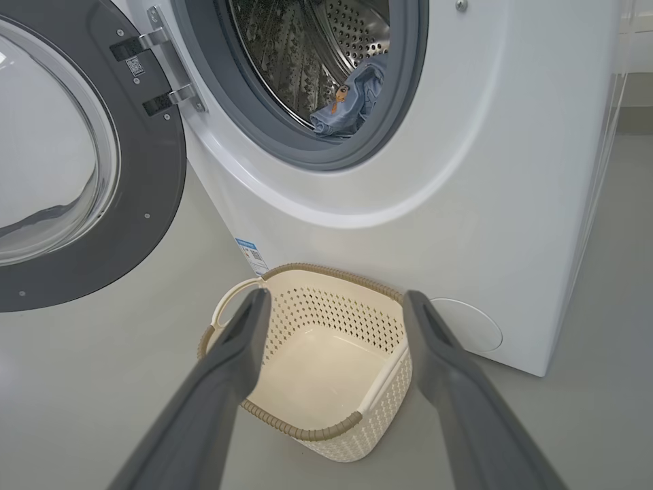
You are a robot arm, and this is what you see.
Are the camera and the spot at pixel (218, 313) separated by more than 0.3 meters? yes
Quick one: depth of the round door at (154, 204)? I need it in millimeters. approx. 488 millimeters
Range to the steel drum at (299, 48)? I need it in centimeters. approx. 54.6 centimeters
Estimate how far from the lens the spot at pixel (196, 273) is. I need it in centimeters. approx. 84.9 centimeters
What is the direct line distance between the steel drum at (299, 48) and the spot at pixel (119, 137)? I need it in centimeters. approx. 31.6 centimeters
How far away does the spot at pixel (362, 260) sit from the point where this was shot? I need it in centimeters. approx. 46.2 centimeters
